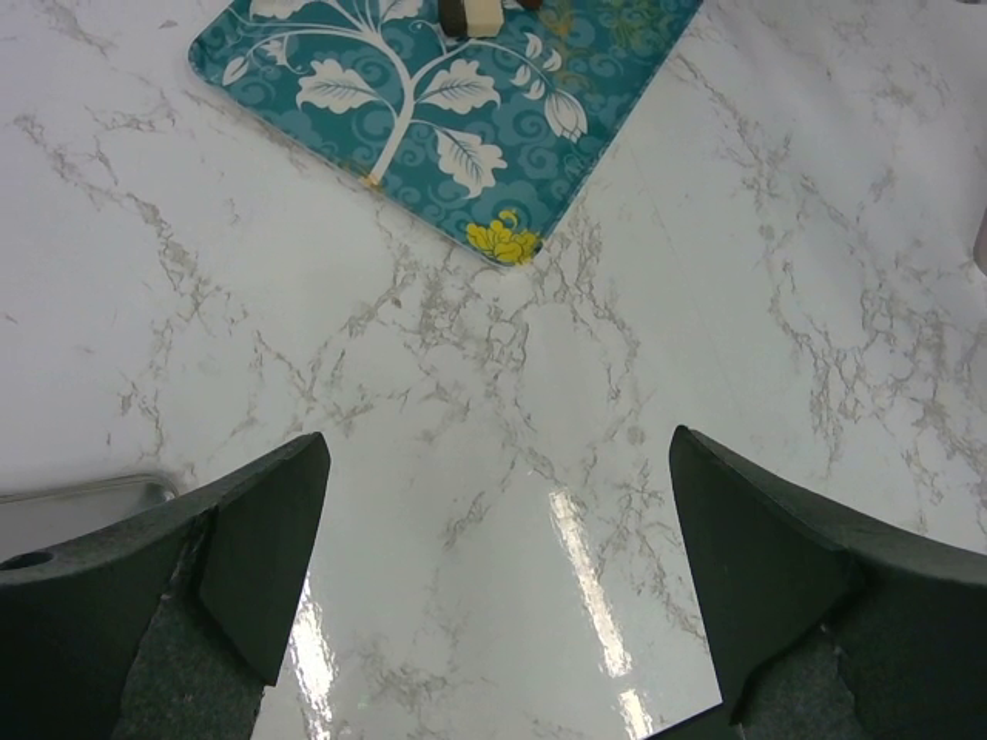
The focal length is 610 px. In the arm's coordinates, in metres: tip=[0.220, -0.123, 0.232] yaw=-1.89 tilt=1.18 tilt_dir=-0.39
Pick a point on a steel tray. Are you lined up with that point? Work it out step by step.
Steel tray: at (77, 501)
Spot straight below the gripper: (437, 510)
Gap right in the picture ≈ -0.194 m
Gap up in the picture ≈ 0.002 m
Picture right, in the arm's axes = (cos(yaw), sin(yaw)) = (cos(-1.89), sin(-1.89)) = (-0.314, -0.949)
Picture up, in the arm's axes = (-sin(yaw), cos(yaw)) = (0.949, -0.314)
Move = gap right * picture right + gap up * picture up = -0.194 * (-0.314, -0.949) + 0.002 * (0.949, -0.314) = (0.063, 0.183) m
Goal = tip + move = (0.220, -0.123) + (0.063, 0.183) = (0.283, 0.060) m
Length of the move = sqrt(0.063^2 + 0.183^2) = 0.194 m
Lined up (within 0.02 m)? 0.194 >= 0.02, so no
